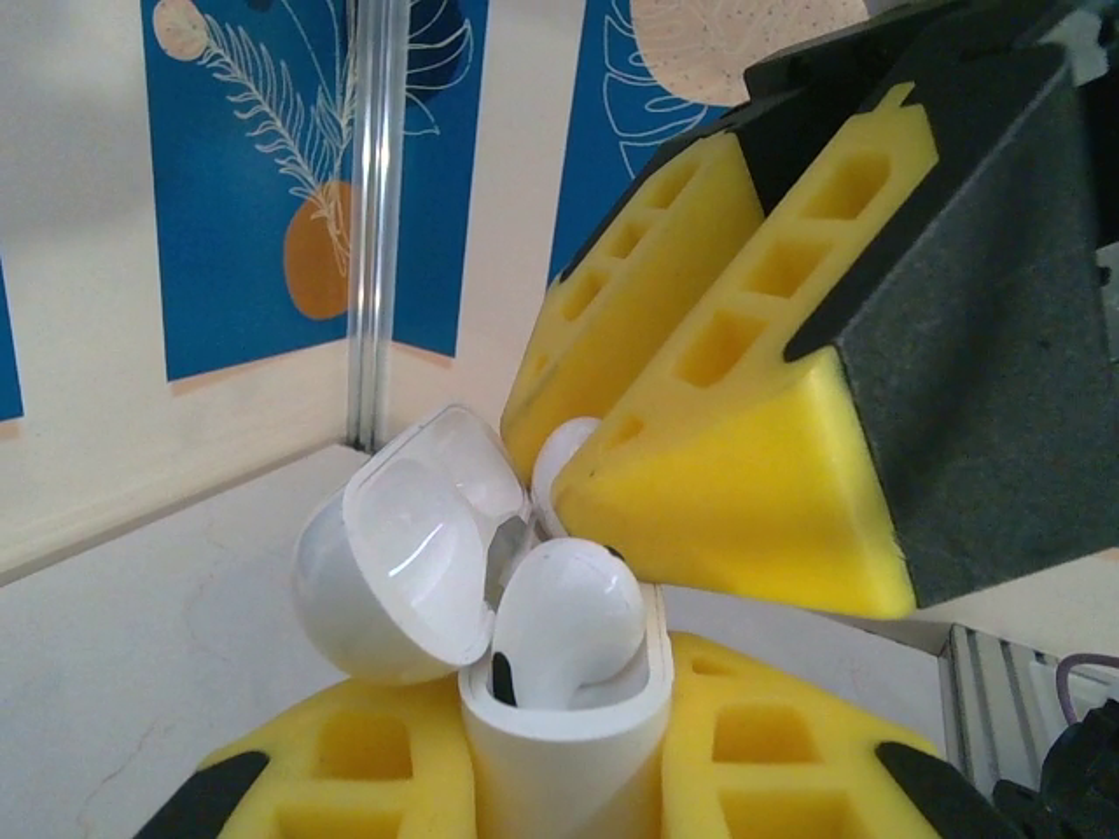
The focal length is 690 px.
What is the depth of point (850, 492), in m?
0.07
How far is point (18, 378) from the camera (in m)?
0.54
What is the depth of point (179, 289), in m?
0.64
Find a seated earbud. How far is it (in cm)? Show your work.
Position in the image: (569, 612)
Edges: (504, 659), (629, 575)
Size in the image = √((629 − 504)² + (659 − 575)²) = 151 px
Physical size ≈ 1.4 cm
Distance = focal length × physical size ÷ size in the image = 690 × 1.4 ÷ 151 = 6.4 cm
